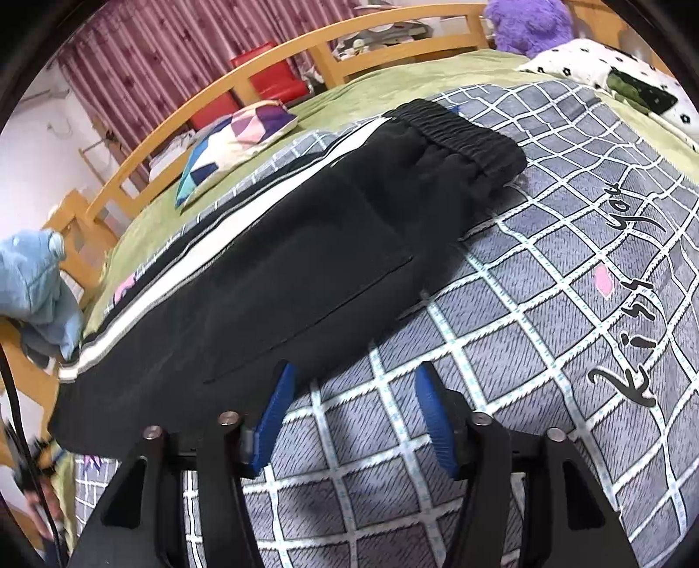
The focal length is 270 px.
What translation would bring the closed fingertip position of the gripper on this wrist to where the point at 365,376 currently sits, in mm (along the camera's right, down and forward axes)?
(5, 7, 17)

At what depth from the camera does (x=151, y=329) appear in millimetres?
246

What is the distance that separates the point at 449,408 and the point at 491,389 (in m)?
0.049

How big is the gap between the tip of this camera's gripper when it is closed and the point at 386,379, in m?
0.020

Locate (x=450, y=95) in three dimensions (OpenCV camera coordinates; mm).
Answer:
(165, -347, 343)

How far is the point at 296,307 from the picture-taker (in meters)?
0.161

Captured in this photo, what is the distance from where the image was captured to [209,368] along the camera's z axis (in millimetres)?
169

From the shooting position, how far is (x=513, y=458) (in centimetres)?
6.0

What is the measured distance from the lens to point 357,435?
0.420 ft

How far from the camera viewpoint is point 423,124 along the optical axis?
0.183m

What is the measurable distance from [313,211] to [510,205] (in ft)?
0.502

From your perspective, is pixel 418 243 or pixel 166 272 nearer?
pixel 418 243

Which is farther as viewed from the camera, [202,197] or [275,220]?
[202,197]

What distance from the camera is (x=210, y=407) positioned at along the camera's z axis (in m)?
0.154

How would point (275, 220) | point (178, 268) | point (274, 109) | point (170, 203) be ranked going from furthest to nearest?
point (170, 203), point (274, 109), point (178, 268), point (275, 220)

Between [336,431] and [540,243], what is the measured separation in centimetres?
17.4

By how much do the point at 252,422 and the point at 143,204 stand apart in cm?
114.6

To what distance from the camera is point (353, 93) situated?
0.577 meters

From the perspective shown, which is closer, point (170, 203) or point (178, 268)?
point (178, 268)

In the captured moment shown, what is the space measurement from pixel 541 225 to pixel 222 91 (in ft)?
3.091

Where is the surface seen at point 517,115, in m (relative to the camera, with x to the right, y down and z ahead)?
(0.194, -0.218, 0.219)

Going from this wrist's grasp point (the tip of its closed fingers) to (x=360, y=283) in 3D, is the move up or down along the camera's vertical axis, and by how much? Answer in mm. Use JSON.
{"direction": "up", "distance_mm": 45}

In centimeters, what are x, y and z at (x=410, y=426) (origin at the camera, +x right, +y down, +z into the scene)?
(2.8, 6.3, 12.1)

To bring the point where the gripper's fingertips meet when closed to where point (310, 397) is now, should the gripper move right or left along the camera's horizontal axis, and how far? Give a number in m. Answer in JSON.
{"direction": "left", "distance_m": 0.027}

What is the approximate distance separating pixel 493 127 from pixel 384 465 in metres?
0.327

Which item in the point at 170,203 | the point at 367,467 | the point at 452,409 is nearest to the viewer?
the point at 452,409

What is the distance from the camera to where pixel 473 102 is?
25.6cm
